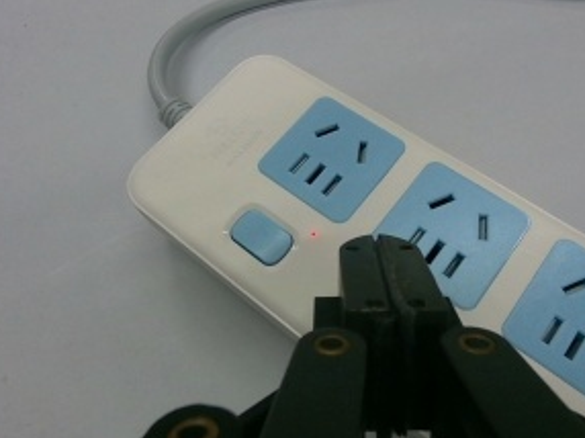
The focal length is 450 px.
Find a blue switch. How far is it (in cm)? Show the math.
Location: (258, 236)
Opposite edges: (249, 253), (273, 222)
Apparent size = sqrt((273 - 249)**2 + (253 - 222)**2) = 39 px
Real size ~ 1.1 cm
Depth = focal length * real size / apparent size = 450 * 1.1 / 39 = 12.7 cm
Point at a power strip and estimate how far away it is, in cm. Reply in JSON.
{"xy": [283, 174], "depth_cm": 13.4}
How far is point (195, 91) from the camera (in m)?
0.186
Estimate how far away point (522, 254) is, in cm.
12.0
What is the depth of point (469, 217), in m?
0.125
